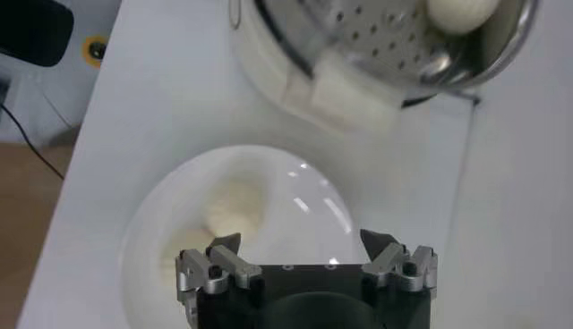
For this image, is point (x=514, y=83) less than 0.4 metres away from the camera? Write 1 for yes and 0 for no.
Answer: 0
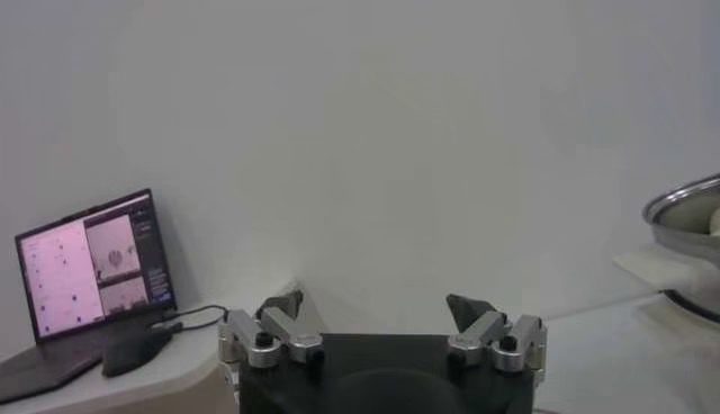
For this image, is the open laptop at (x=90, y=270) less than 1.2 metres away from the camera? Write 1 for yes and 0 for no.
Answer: 1
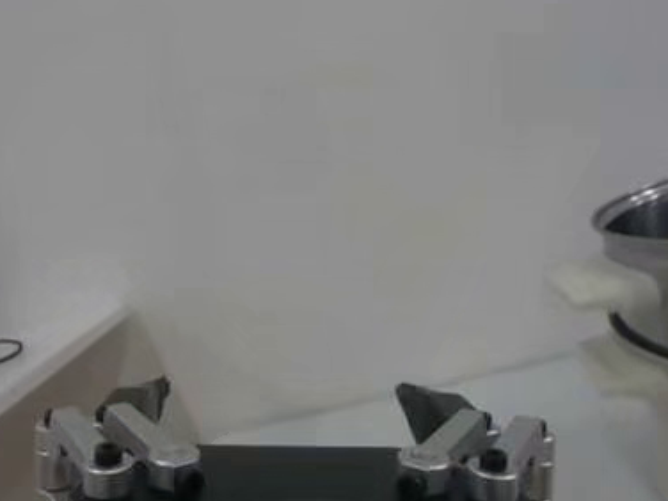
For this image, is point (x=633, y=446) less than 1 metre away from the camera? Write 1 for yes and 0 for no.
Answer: 1
